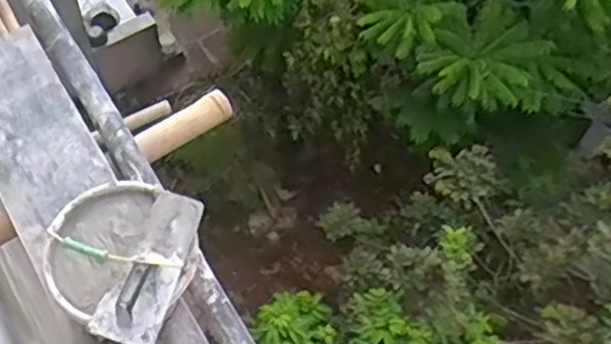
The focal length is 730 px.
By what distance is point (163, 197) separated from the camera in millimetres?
1243

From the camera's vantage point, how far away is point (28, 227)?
1380 millimetres

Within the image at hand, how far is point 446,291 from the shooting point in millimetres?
2791

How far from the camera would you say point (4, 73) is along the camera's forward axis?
155.1 cm

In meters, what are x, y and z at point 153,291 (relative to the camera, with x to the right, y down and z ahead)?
(-0.246, 0.193, 1.155)

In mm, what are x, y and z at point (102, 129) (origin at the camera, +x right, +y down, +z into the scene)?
(-430, -91, 1517)

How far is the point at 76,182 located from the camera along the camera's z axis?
4.721ft

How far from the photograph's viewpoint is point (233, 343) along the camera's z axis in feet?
4.243

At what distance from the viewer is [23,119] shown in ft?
4.913

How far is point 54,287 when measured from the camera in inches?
45.50

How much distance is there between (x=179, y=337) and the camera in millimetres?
1300
